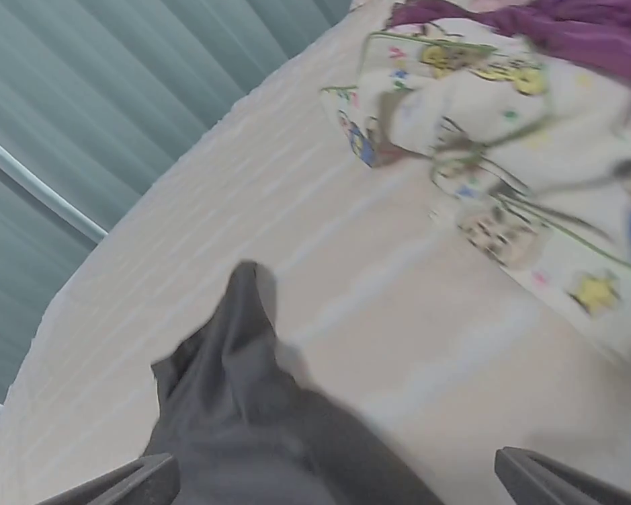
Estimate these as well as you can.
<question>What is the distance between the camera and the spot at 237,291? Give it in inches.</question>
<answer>9.9 in</answer>
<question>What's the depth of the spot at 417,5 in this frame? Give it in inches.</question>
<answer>9.6 in</answer>
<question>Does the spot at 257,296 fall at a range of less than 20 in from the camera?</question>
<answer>yes</answer>
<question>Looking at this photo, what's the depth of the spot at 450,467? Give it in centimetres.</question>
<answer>11.8 cm</answer>
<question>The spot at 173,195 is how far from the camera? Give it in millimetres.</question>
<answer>735 mm</answer>
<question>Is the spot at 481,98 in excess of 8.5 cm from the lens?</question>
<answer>yes</answer>
